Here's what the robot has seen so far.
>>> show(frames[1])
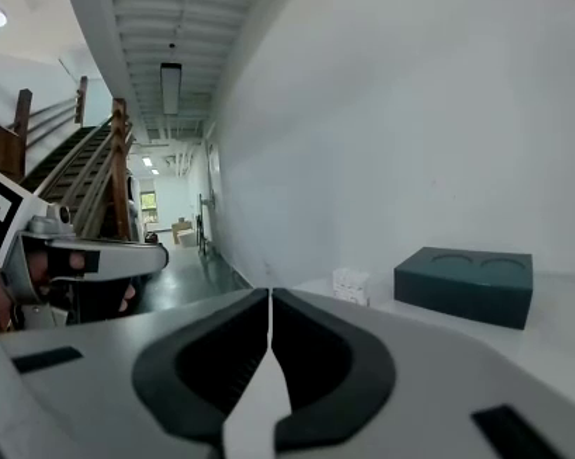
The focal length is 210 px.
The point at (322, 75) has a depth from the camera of 72 cm.
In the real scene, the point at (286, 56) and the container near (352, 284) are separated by 111 cm, point to point.
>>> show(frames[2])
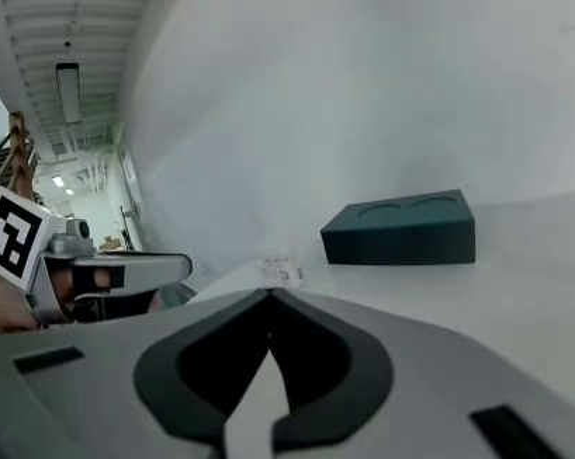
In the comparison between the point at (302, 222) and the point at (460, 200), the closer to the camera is the point at (460, 200).
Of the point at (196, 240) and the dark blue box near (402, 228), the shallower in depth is the dark blue box near (402, 228).
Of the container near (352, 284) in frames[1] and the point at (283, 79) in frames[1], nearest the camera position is the container near (352, 284) in frames[1].
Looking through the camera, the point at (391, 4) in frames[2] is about 28 cm away.
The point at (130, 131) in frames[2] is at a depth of 163 cm.
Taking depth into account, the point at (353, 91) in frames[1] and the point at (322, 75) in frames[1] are 20 cm apart.
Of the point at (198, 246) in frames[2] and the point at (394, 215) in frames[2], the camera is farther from the point at (198, 246) in frames[2].
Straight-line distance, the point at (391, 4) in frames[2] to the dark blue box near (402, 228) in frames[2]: 48 cm.
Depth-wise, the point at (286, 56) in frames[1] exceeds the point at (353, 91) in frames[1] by 24 cm.
